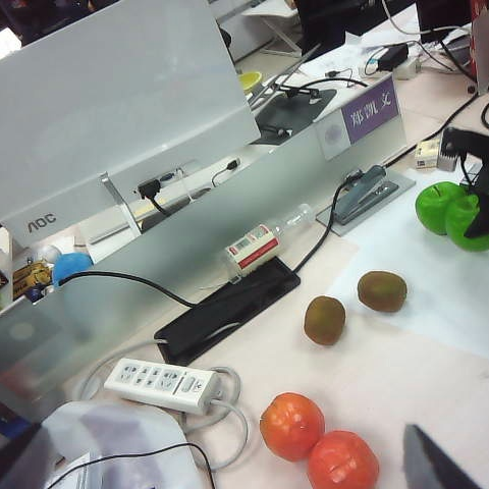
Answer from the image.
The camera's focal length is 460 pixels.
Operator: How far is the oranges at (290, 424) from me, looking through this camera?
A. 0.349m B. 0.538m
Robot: B.
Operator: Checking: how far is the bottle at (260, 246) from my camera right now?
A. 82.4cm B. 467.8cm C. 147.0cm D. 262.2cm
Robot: A.
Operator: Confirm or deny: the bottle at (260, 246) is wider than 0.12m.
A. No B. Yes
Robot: A.
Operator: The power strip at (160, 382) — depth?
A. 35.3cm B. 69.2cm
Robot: B.
